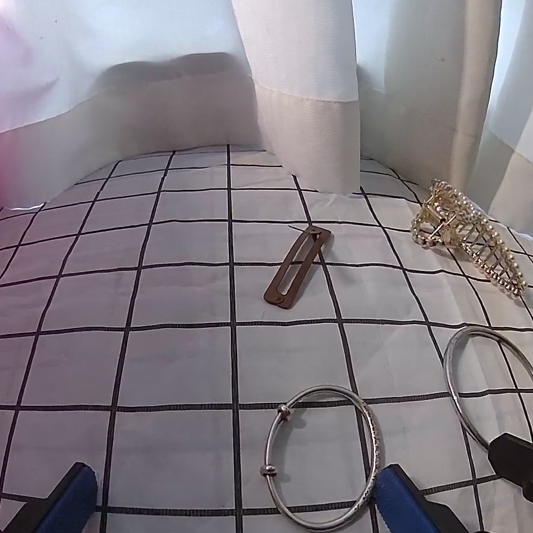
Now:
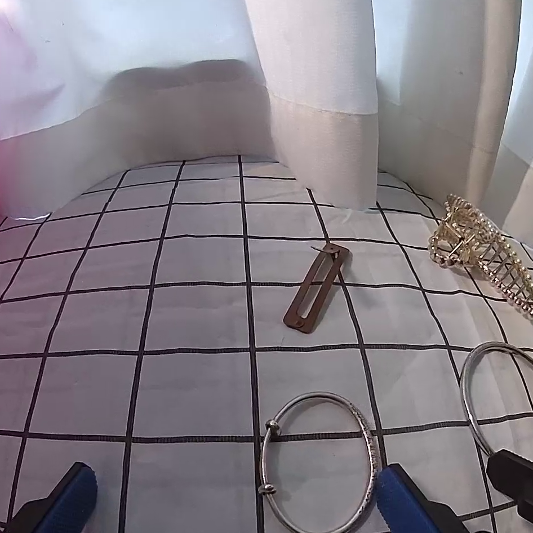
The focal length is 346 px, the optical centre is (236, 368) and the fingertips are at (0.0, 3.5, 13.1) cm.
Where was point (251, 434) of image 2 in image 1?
[230, 401]
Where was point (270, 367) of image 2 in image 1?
[249, 340]
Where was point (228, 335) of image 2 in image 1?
[210, 311]
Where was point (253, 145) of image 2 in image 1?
[241, 135]
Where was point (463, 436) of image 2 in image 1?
[442, 409]
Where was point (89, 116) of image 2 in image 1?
[83, 109]
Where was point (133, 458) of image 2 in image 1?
[117, 427]
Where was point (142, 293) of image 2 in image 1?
[129, 275]
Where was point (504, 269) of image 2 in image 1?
[487, 251]
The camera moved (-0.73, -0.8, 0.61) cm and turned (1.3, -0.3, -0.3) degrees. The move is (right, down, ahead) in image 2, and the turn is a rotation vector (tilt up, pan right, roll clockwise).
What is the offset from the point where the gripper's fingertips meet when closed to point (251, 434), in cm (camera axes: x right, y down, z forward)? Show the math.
Match in image 1: (230, 401)
Lens distortion: small
With the camera's turn undone = (230, 401) rotated by (-1.3, 0.3, 0.3) degrees = (232, 409)
Disparity in y = 409 - 434 = -25 px
Pixels from centre = 409 - 368 = 41 px
Depth = (focal length * move down - pixels from centre * move ahead) / disparity = (346 * (-0.8) - 41 * 0.61) / (-25) = (-276.8 - 25.01) / (-25) = -301.81 / (-25) = 12.1 cm
Right of the camera = (x - centre x) * depth / focal length = (251 - 236) * 12.1 / 346 = 0.5 cm
Down from the camera = (y - centre y) * depth / focal length = (434 - 368) * 12.1 / 346 = 2.3 cm
Offset = (right, down, depth) - fingertips = (0.5, 2.3, 12.1) - (0.0, 3.5, 13.1) = (0.5, -1.2, -1.0) cm
Between the fingers? maybe
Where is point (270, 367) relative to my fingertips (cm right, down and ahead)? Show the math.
Match in image 1: (249, 340)
Lens distortion: small
With the camera's turn undone = (249, 340) rotated by (-1.3, 0.3, 0.3) degrees = (251, 348)
Disparity in x = 251 - 270 = -19 px
Pixels from centre = 251 - 236 = 15 px
Depth = (focal length * move right - pixels from centre * move ahead) / disparity = (346 * (-0.73) - 15 * 0.61) / (-19) = (-252.58 - 9.15) / (-19) = -261.73 / (-19) = 13.8 cm
Right of the camera = (x - centre x) * depth / focal length = (270 - 236) * 13.8 / 346 = 1.4 cm
Down from the camera = (y - centre y) * depth / focal length = (367 - 368) * 13.8 / 346 = 0.0 cm
Offset = (right, down, depth) - fingertips = (1.4, 0.0, 13.8) - (0.0, 3.5, 13.1) = (1.4, -3.5, 0.7) cm
Between the fingers? no
